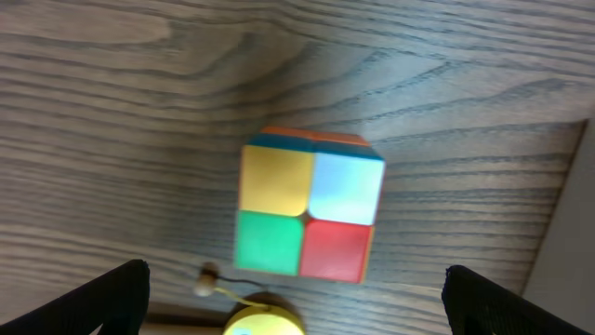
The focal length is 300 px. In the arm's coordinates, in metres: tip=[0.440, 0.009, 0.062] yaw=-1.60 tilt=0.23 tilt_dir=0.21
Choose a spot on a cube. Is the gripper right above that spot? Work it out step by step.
Cube: at (312, 171)
Where the gripper would land: (299, 248)
Gap right in the image ≈ 0.004 m
Gap up in the image ≈ 0.029 m
Image right, in the arm's axes = (cos(yaw), sin(yaw)) = (cos(-1.60), sin(-1.60)) = (-0.029, -1.000)
Image up, in the arm's axes = (-sin(yaw), cos(yaw)) = (1.000, -0.029)
Move = gap right · image right + gap up · image up = 0.004 · (-0.029, -1.000) + 0.029 · (1.000, -0.029) = (0.029, -0.005) m
Target = tip + move = (0.440, 0.009) + (0.029, -0.005) = (0.469, 0.004) m
Distance to move = √(0.029² + (-0.005)²) = 0.029 m
Lined up (within 0.02 m)? 0.029 ≥ 0.02, so no
